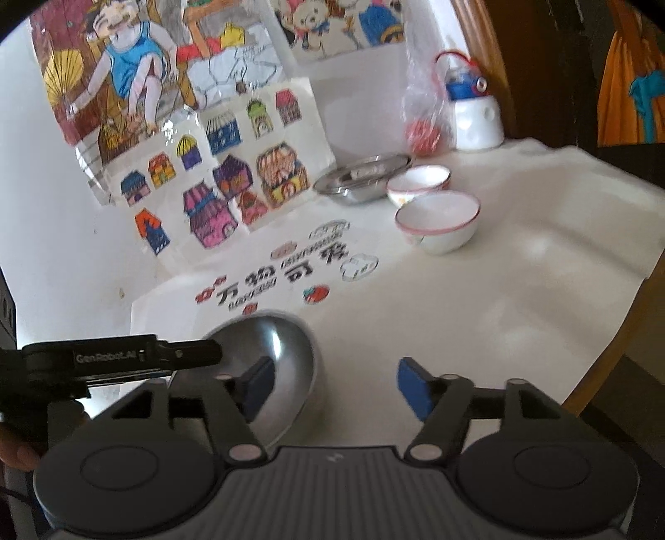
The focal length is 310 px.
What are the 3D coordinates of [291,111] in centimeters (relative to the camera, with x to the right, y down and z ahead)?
(-7.6, -29.5, 45.1)

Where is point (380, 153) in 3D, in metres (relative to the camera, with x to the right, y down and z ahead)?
(0.083, -0.260, 0.551)

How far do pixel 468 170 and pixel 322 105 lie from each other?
269 mm

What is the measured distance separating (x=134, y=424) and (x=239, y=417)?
27 mm

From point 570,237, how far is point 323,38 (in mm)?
487

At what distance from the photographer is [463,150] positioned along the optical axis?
0.492 metres

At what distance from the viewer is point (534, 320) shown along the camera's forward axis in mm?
195

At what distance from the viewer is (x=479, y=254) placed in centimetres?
27.3

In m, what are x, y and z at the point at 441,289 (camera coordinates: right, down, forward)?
(0.091, 0.001, 0.258)

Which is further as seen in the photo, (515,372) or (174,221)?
(174,221)

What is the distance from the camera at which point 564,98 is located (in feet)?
1.569

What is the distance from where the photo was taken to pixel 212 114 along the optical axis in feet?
1.312

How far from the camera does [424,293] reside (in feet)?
0.859

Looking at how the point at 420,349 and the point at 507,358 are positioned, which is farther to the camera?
the point at 420,349

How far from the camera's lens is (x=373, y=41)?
43.4cm

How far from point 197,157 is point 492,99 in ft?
1.679

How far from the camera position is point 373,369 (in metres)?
0.220

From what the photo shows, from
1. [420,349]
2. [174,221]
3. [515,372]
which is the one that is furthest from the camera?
[174,221]

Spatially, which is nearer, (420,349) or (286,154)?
(420,349)

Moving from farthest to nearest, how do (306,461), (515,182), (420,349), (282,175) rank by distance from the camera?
1. (282,175)
2. (515,182)
3. (420,349)
4. (306,461)

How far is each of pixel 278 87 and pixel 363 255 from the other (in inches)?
12.86

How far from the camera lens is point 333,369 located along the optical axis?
0.232 meters

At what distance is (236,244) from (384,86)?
404mm
